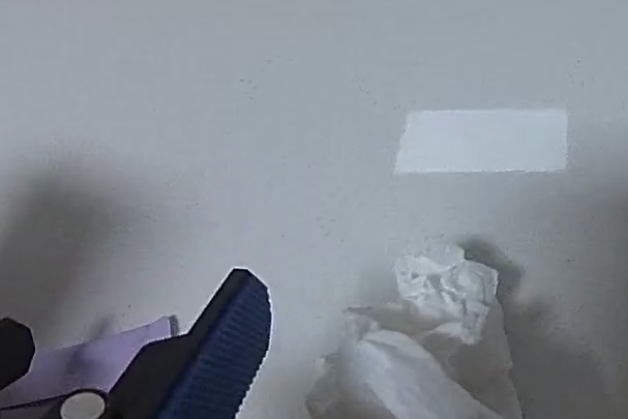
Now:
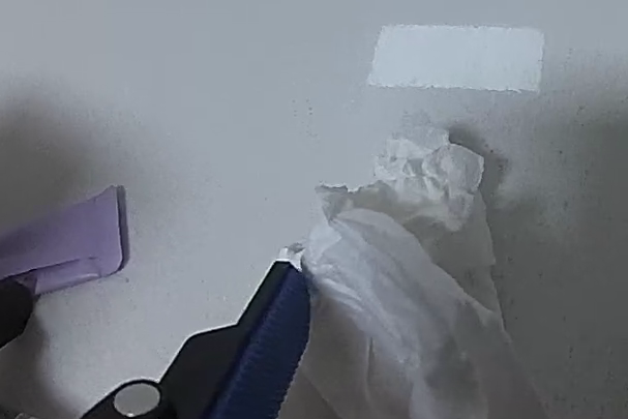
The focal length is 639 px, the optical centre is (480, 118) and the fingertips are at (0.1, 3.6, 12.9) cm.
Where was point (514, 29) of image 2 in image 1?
[535, 110]
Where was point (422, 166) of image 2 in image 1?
[441, 281]
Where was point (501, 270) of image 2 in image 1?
[518, 372]
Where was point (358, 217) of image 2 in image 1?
[382, 338]
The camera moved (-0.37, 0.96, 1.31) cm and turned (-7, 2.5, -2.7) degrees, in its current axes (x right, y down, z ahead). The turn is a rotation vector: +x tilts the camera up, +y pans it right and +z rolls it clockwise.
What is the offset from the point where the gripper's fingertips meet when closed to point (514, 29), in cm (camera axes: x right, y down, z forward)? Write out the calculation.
Match in image 1: (535, 110)
Lens distortion: small
Corrected for the turn = (535, 110) rotated by (7, -2.5, 2.7) degrees = (510, 34)
Shift in y = 34 − 29 = 5 px, too small to triangulate
Depth ≈ 19.1 cm
Right of the camera = (x − centre x) × depth / focal length = (514 − 480) × 19.1 / 639 = 1.0 cm
Down from the camera = (y − centre y) × depth / focal length = (29 − 118) × 19.1 / 639 = -2.7 cm
Offset = (right, down, depth) − fingertips = (1.0, -2.7, 19.1) − (0.1, 3.6, 12.9) = (0.9, -6.3, 6.2) cm
Between the fingers? no
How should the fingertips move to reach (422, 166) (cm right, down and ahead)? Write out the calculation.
Match in image 1: (441, 281)
Lens distortion: too large to triangulate
Depth ≈ 13.5 cm
Right of the camera = (x − centre x) × depth / focal length = (422 − 480) × 13.5 / 639 = -1.2 cm
Down from the camera = (y − centre y) × depth / focal length = (166 − 118) × 13.5 / 639 = 1.0 cm
Offset = (right, down, depth) − fingertips = (-1.2, 1.0, 13.5) − (0.1, 3.6, 12.9) = (-1.3, -2.6, 0.6) cm
Between the fingers? no
